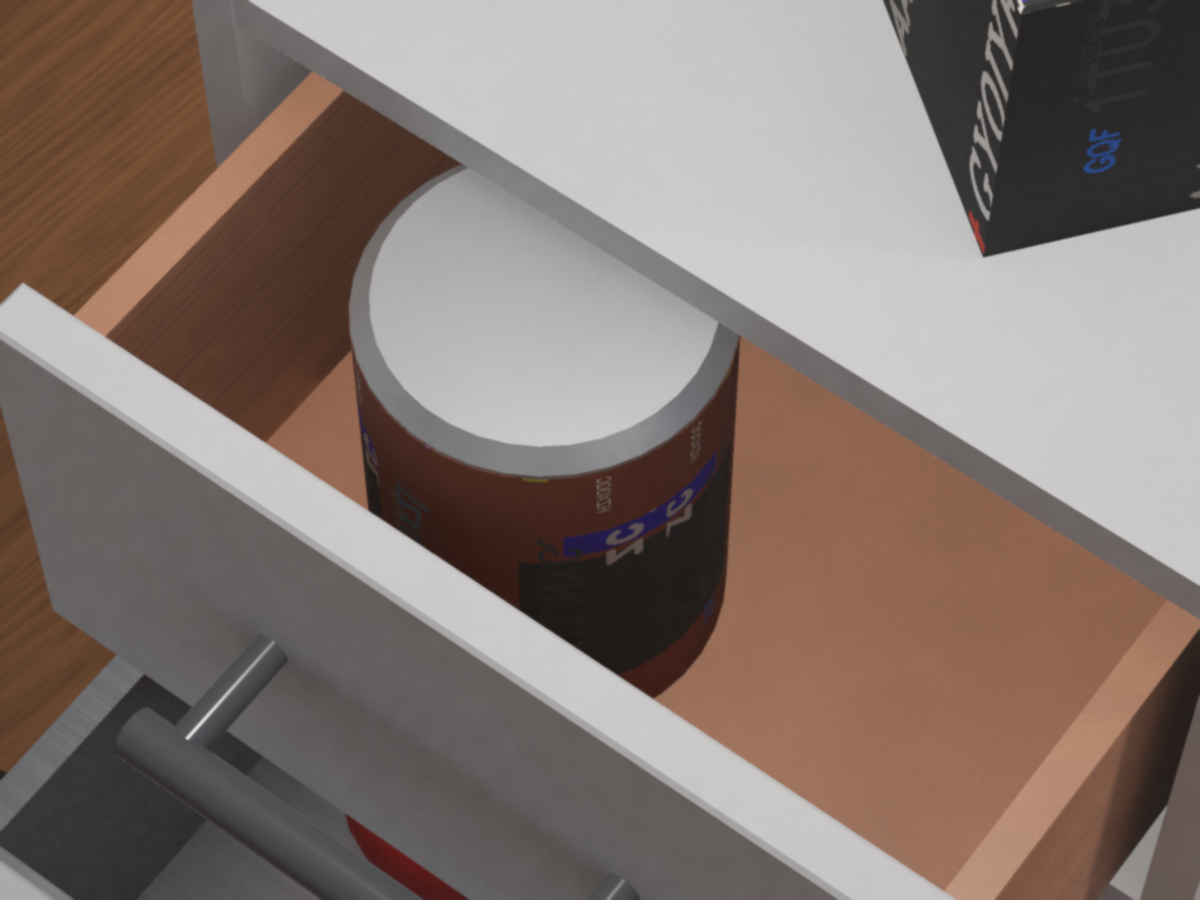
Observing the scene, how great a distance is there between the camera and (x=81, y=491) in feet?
2.424

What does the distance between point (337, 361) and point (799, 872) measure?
0.735 ft

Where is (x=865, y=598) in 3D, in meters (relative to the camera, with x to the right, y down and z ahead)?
(0.056, 0.031, 0.803)

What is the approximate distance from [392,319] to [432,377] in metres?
0.015

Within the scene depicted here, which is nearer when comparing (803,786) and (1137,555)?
(1137,555)

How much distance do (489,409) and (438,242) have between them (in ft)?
0.127

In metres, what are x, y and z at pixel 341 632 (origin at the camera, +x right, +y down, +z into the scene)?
(-0.048, 0.034, 0.705)

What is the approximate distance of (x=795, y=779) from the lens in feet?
2.564

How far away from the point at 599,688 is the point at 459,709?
0.038 m

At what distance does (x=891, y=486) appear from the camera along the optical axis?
81.8 cm

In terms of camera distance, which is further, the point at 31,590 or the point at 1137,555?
the point at 31,590

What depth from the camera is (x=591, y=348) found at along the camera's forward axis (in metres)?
0.705

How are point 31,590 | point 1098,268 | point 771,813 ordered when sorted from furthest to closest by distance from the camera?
point 31,590 → point 1098,268 → point 771,813

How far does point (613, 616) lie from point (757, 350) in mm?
110

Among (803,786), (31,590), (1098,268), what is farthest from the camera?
(31,590)

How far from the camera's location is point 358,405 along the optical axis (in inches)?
28.76

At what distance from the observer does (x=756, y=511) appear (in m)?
0.815

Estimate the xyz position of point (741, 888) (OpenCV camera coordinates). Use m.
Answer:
(0.025, 0.078, 0.672)

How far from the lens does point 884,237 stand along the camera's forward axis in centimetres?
70.2

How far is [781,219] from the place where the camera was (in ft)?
2.310

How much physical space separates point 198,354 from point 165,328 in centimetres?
2.0

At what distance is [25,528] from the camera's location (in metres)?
1.266

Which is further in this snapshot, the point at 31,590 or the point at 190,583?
the point at 31,590
